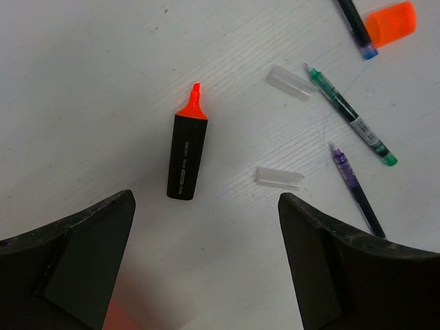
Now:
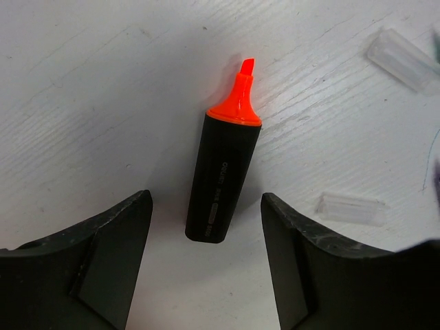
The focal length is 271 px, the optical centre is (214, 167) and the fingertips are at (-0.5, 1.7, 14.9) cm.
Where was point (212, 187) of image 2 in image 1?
[181, 158]
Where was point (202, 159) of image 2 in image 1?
[174, 141]
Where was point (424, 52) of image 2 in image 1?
[301, 77]
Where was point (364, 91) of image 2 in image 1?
[270, 100]
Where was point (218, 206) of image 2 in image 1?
[185, 171]
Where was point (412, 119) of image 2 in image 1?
[305, 117]
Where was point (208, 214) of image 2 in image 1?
[179, 178]
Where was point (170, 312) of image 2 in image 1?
[159, 264]
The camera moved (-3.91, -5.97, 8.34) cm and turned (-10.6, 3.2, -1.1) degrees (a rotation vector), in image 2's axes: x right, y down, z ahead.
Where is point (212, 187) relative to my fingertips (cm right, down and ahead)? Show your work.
Match in image 1: (181, 158)
Lens distortion: small
With the camera's turn undone = (181, 158) rotated by (10.6, -3.2, 1.1) degrees = (165, 106)
Shift in y = 106 - 187 = -81 px
Pixels from centre = 106 - 167 = -61 px
Depth = (focal length · move down - pixels from centre · move ahead) / shift = (271 · (-5.97) - (-61) · 8.34) / (-81) = (-1617.87 - (-508.74)) / (-81) = -1109.13 / (-81) = 13.7 cm
Right of the camera = (x - centre x) · depth / focal length = (212 - 214) · 13.7 / 271 = -0.1 cm
Down from the camera = (y - centre y) · depth / focal length = (187 - 167) · 13.7 / 271 = 1.0 cm
From the fingertips = (right, down, depth) - fingertips = (-0.1, 1.0, 13.7) - (-0.5, 1.7, 14.9) = (0.4, -0.7, -1.2) cm
Between the fingers? maybe
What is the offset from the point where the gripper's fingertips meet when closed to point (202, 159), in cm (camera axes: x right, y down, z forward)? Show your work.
Match in image 1: (174, 141)
Lens distortion: small
With the camera's turn undone = (174, 141) rotated by (10.6, -3.2, 1.1) degrees = (158, 87)
Shift in y = 87 - 159 = -72 px
Pixels from centre = 87 - 167 = -80 px
Depth = (focal length · move down - pixels from centre · move ahead) / shift = (271 · (-5.97) - (-80) · 8.34) / (-72) = (-1617.87 - (-667.2)) / (-72) = -950.67 / (-72) = 13.2 cm
Right of the camera = (x - centre x) · depth / focal length = (202 - 214) · 13.2 / 271 = -0.6 cm
Down from the camera = (y - centre y) · depth / focal length = (159 - 167) · 13.2 / 271 = -0.4 cm
From the fingertips = (right, down, depth) - fingertips = (-0.6, -0.4, 13.2) - (-0.5, 1.7, 14.9) = (-0.1, -2.1, -1.7) cm
Between the fingers? no
